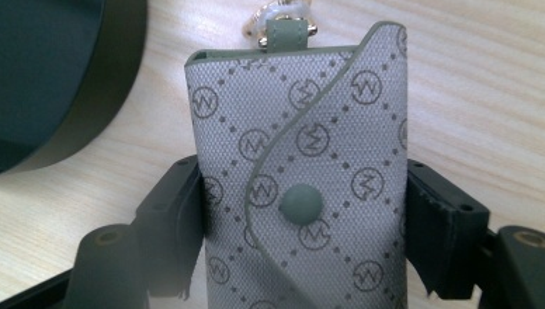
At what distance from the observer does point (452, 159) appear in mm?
130

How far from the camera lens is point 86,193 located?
0.143m

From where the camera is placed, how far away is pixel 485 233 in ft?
0.219

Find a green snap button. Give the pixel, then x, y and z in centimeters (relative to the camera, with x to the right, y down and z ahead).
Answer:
[302, 202], at (0.8, 1.2, 7.8)

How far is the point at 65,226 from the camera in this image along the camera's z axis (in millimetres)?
146

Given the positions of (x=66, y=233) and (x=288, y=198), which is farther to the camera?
(x=66, y=233)

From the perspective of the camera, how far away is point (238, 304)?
8.5cm

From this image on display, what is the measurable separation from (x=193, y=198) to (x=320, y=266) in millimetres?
38

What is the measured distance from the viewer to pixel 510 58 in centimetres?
12.4

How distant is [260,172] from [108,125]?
3.77 inches

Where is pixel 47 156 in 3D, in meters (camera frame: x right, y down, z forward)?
(-0.092, 0.001, 0.123)

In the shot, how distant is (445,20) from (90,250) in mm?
145

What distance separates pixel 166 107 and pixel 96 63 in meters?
0.034

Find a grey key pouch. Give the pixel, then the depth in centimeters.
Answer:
(302, 163), 7.8 centimeters

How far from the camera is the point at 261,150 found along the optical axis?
0.078m

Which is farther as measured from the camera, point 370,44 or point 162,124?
point 162,124

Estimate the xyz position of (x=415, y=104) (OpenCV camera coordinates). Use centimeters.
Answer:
(6.0, -2.1, 12.9)

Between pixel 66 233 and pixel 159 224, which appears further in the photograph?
pixel 66 233

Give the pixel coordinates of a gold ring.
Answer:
(281, 13)

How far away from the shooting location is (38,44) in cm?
13.5
